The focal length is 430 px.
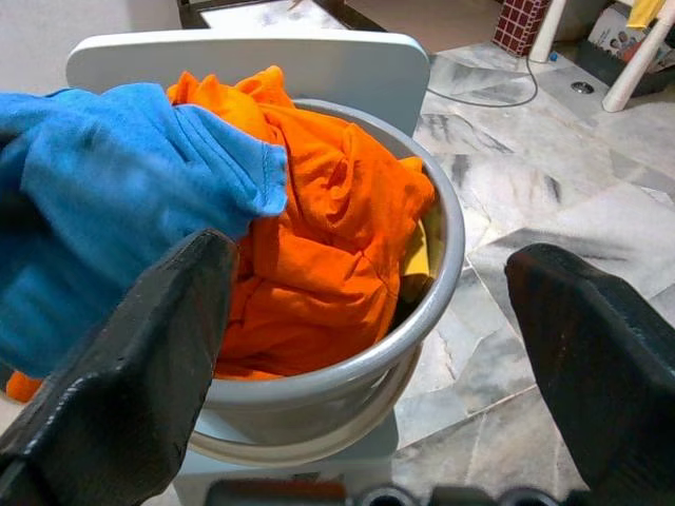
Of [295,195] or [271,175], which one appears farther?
[295,195]

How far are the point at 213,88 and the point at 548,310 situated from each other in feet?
1.033

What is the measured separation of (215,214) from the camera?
24.4 cm

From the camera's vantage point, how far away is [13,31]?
3.168 ft

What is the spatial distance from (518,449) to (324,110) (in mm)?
718

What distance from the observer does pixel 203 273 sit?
0.268ft

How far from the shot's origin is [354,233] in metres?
0.304

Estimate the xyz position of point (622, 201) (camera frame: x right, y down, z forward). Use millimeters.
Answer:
(823, -147, 1218)

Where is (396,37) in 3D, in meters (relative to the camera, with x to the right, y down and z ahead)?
(0.061, -0.229, 0.448)

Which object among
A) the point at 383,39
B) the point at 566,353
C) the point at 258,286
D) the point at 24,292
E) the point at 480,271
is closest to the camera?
the point at 566,353

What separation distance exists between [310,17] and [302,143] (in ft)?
2.654

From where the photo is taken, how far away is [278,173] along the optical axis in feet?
0.861

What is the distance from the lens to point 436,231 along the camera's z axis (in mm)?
367

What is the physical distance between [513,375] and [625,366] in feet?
2.992

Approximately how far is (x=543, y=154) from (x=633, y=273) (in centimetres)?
47.0

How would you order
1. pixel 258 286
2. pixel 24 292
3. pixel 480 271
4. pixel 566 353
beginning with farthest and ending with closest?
pixel 480 271 → pixel 258 286 → pixel 24 292 → pixel 566 353

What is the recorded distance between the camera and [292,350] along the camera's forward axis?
1.023 feet

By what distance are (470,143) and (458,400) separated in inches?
33.10

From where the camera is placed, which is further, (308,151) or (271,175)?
(308,151)

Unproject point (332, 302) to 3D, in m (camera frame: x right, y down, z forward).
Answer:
(-0.004, 0.035, 0.297)

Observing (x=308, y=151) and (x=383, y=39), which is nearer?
(x=308, y=151)

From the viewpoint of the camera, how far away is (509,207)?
46.68 inches

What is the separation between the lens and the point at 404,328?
284mm
